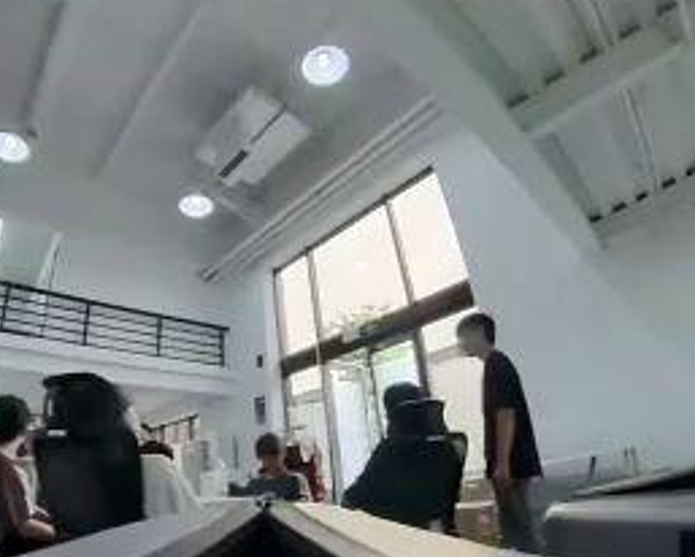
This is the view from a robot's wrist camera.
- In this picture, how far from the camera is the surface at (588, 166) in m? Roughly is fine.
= 2.9
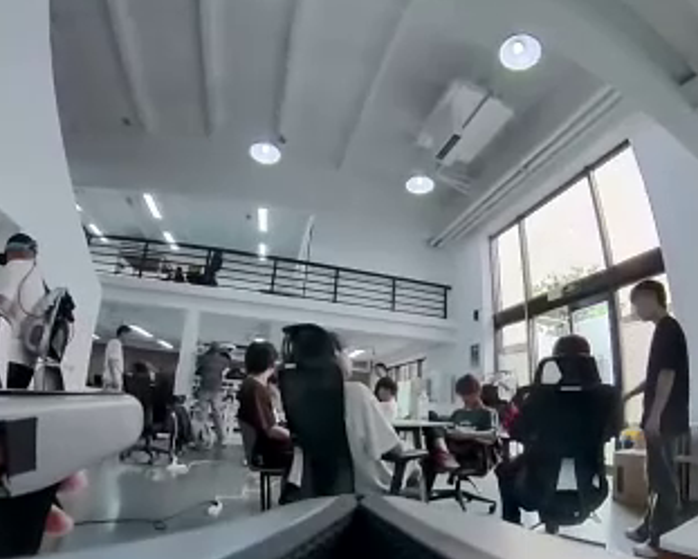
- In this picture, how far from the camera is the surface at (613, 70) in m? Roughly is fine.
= 1.3
